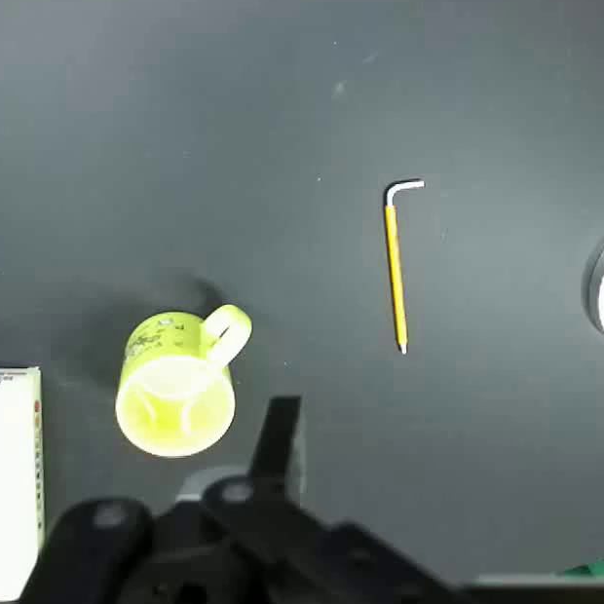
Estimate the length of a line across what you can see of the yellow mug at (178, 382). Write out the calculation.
Real size ~ 11.8 cm
Edges: (163, 456), (193, 315)
Size in pixels = sqrt((193 - 163)**2 + (456 - 315)**2) = 144 px
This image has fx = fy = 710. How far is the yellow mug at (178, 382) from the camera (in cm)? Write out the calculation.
Depth = focal length * real size / size in pixels = 710 * 11.8 / 144 = 58.2 cm
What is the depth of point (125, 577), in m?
0.10
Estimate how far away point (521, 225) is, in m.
0.66
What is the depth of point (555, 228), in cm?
66.5
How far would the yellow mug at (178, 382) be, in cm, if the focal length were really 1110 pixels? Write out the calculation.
Depth = focal length * real size / size in pixels = 1110 * 11.8 / 144 = 91.0 cm
